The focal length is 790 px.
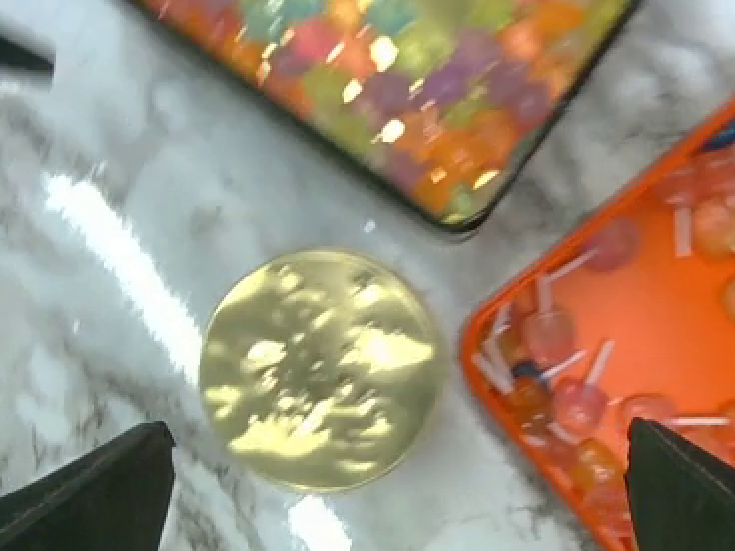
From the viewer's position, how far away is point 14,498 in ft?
0.357

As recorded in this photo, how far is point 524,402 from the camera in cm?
31.4

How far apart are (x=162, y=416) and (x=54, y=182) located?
10.9 centimetres

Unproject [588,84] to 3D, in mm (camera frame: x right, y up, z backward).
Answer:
(93, 80, -329)

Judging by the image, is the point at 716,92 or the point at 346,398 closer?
the point at 346,398

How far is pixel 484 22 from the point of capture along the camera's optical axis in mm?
324

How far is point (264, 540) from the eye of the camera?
0.329 meters

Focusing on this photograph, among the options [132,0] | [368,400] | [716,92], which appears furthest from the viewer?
[716,92]

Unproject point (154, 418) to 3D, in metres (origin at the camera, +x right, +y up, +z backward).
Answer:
(-0.090, -0.061, -0.336)

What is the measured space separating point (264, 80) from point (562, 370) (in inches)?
6.66

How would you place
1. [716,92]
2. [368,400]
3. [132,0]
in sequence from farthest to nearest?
[716,92], [132,0], [368,400]

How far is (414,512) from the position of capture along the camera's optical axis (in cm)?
32.4

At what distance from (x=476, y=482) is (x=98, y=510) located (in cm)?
22.8

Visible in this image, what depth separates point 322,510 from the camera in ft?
1.074

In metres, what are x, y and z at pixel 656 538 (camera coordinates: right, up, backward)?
(0.048, -0.044, -0.124)

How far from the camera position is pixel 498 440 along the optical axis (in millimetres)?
323

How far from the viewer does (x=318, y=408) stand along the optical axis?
10.31 inches

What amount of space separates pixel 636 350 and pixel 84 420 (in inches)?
9.22

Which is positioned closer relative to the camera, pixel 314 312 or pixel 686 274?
pixel 314 312

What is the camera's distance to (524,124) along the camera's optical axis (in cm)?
31.3

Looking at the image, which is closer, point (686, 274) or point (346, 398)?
point (346, 398)

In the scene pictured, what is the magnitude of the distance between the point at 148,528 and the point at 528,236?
0.226 metres

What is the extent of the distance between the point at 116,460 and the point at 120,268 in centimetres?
22.6
